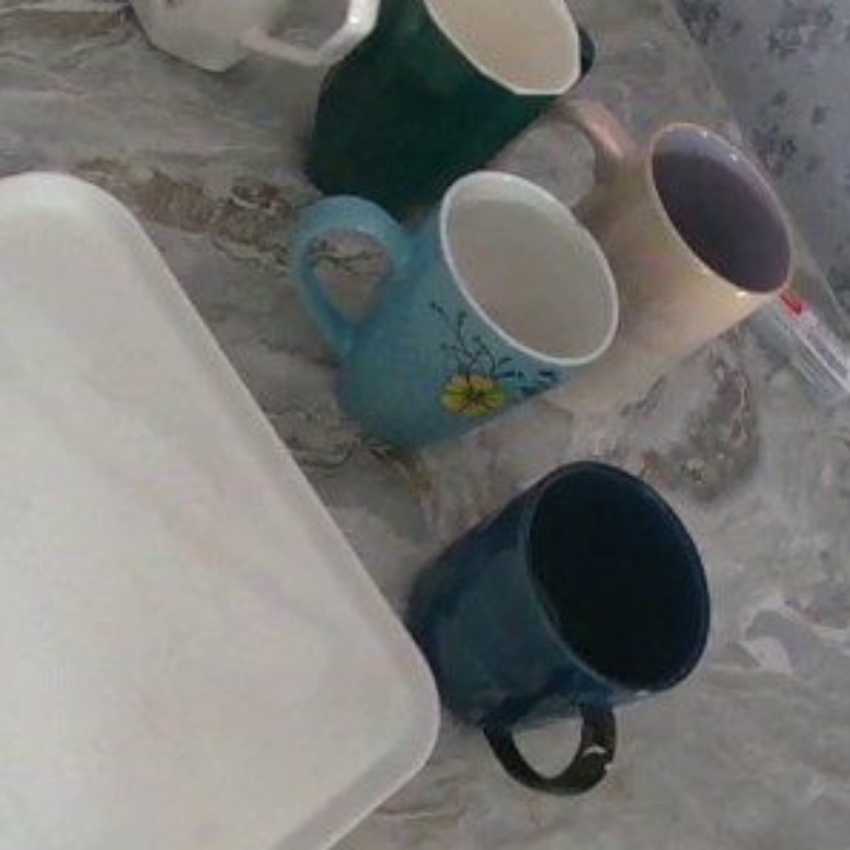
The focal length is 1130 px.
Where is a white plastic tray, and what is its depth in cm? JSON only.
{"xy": [15, 668], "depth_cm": 36.6}
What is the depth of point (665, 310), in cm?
47.3
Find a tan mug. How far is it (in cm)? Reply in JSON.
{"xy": [671, 178], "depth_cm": 48.9}
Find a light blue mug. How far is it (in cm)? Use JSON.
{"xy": [467, 321], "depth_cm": 39.5}
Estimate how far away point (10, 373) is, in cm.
40.2
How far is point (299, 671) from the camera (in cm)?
42.1
